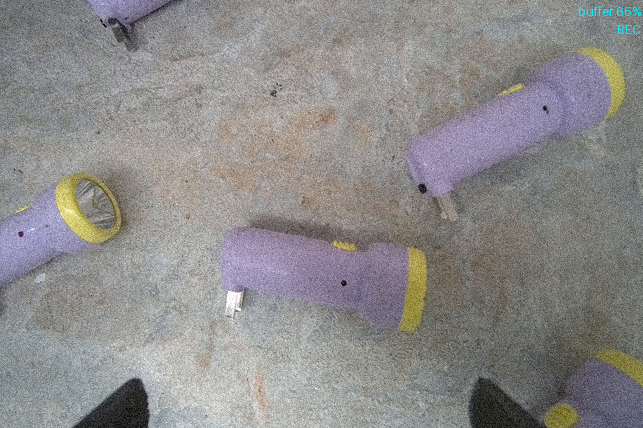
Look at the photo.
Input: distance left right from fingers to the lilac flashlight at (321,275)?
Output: 0.9 centimeters to the right
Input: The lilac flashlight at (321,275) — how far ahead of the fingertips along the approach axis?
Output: 9.2 centimeters
